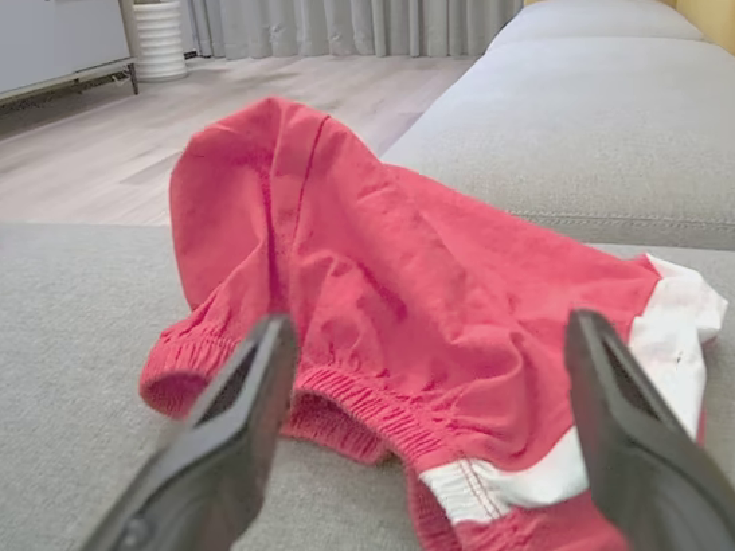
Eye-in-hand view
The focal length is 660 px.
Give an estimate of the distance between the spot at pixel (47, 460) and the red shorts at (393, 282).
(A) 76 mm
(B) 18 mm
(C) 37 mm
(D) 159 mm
D
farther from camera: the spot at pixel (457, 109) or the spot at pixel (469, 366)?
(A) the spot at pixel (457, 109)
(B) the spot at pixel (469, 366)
A
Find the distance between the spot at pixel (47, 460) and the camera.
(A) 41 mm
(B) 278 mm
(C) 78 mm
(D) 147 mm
B
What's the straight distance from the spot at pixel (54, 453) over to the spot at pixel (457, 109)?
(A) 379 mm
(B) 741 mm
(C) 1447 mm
B
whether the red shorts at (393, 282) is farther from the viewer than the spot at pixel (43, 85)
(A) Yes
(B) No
B
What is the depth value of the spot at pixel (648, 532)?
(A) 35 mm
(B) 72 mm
B
